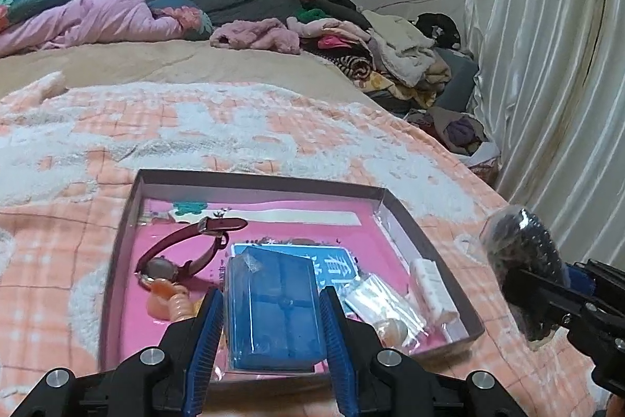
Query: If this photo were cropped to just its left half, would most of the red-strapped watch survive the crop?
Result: yes
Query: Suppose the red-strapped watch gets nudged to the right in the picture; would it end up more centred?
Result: yes
